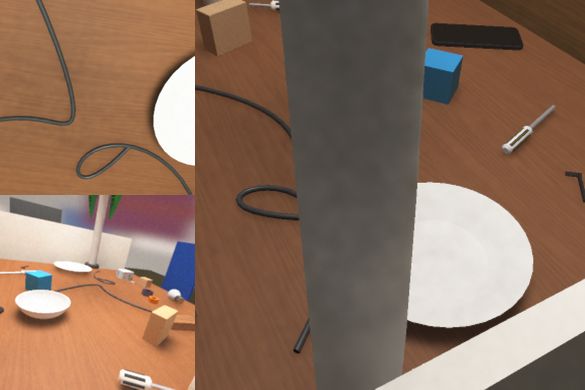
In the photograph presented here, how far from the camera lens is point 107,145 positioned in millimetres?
351

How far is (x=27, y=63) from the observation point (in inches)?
11.90

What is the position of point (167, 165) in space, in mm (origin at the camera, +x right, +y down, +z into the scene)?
(115, 116, 378)

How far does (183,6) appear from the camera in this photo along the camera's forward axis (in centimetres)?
31.7

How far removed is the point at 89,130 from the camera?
345mm

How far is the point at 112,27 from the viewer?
1.015ft

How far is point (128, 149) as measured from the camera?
1.173 feet

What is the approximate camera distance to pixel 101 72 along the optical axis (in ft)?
1.060

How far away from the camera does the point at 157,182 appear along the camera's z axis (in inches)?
15.47

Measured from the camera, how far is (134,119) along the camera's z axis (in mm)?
352
